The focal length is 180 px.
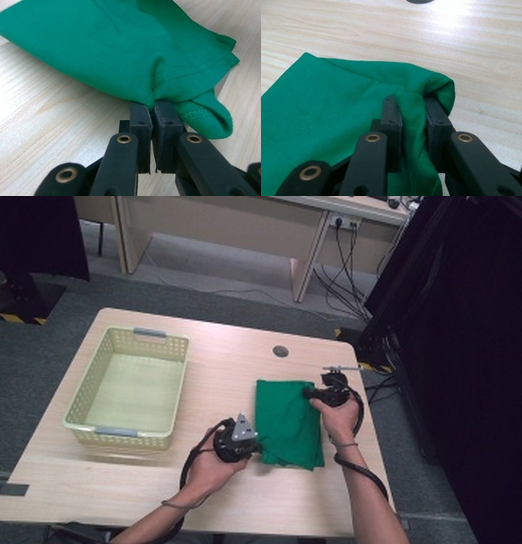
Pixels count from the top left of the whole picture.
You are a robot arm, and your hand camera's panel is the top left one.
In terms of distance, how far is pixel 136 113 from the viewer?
9.0cm

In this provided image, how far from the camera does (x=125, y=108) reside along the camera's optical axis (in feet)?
0.515

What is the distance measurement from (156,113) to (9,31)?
16.7 cm

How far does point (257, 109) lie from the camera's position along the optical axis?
0.158 meters

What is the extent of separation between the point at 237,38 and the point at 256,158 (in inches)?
6.21

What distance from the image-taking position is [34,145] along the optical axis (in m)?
0.135

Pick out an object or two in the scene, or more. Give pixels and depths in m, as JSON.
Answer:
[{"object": "green cloth", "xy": [132, 52], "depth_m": 0.152}]

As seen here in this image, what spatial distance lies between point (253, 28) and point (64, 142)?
10.89 inches

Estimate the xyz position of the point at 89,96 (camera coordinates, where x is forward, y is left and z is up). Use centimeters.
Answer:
(16.4, 3.8, 0.2)

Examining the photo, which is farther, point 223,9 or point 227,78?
point 223,9

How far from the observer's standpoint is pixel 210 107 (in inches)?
4.39

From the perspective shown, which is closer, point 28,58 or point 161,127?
point 161,127

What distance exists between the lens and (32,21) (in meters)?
0.172

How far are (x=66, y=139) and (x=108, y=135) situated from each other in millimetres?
32

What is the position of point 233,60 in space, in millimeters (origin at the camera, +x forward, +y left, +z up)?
(195, -116, 43)

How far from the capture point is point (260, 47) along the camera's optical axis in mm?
214

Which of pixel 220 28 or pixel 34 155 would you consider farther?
pixel 220 28

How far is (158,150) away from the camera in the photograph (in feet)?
0.268
